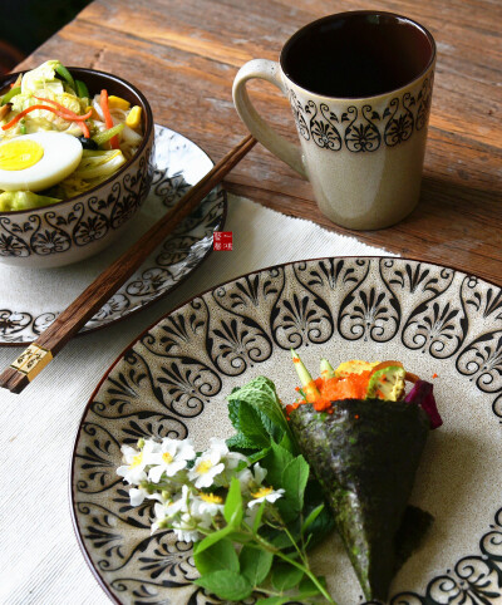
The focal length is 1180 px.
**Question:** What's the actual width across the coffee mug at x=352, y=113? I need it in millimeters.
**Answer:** About 127 mm.

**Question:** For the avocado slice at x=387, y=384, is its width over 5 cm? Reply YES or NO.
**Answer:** NO.

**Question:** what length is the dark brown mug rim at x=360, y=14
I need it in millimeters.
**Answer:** About 89 mm.

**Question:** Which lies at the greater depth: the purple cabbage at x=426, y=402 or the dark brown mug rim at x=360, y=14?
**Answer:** The dark brown mug rim.

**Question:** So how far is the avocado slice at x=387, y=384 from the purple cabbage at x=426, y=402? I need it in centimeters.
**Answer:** About 2.1 cm.

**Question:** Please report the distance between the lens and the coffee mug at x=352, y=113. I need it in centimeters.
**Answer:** About 64.9 cm.

